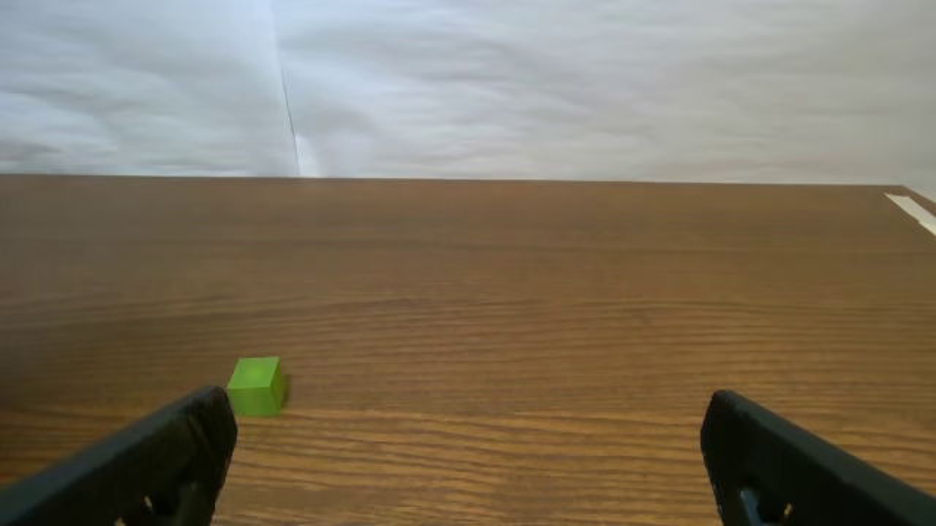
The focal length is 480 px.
The width across the green cube near [258, 386] works out to 3.5 cm.
The depth of the green cube near [258, 386] is 29.4 cm.
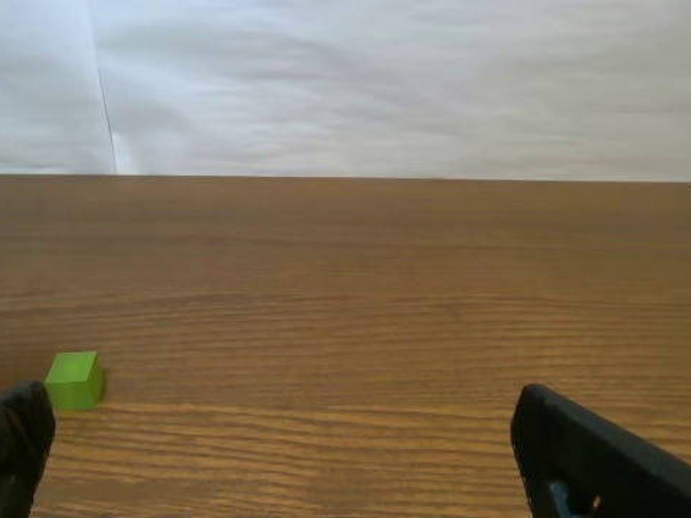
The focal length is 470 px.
The depth of the green cube near [74, 380] is 29.4 cm.
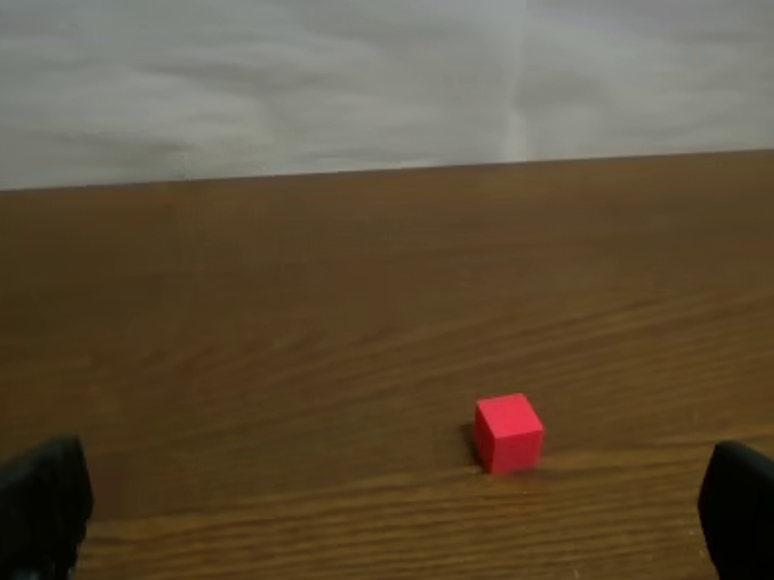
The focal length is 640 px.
The depth of the red cube near [509, 435] is 30.8 cm.
